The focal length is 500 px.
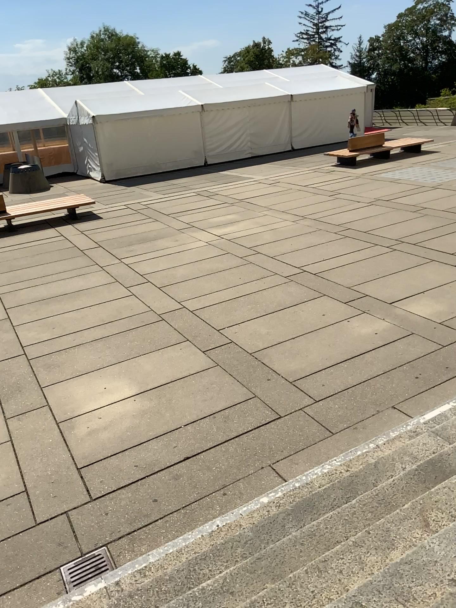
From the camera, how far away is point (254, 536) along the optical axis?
9.78 ft

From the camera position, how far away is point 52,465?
160 inches

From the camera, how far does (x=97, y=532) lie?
3422mm

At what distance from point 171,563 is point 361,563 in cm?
112

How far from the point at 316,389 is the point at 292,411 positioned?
401 mm

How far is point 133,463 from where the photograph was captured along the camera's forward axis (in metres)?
4.03

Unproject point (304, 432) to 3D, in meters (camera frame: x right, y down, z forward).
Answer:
(0.66, 1.15, 4.29)

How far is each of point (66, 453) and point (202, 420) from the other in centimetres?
117

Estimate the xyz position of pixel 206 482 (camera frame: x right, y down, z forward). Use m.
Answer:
(-0.15, 1.39, 3.80)

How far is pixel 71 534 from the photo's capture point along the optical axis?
341 centimetres

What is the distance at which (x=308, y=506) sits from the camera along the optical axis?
3.19m

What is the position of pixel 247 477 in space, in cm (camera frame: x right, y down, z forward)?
(15, 137, 382)

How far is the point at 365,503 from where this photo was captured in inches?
115

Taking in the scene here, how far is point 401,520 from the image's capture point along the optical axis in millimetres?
2617

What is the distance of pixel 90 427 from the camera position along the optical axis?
4496 mm
